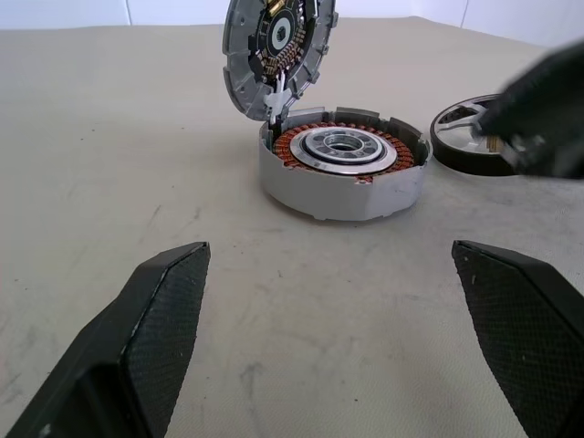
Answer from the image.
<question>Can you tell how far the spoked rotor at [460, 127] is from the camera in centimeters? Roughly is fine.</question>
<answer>~26 centimeters</answer>
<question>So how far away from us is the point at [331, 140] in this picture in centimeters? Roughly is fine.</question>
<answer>~21 centimeters</answer>
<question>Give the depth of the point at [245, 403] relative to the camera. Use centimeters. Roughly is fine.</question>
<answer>~11 centimeters</answer>
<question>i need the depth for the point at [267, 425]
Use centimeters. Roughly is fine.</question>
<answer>~10 centimeters</answer>
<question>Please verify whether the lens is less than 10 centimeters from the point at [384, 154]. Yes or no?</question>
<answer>no</answer>
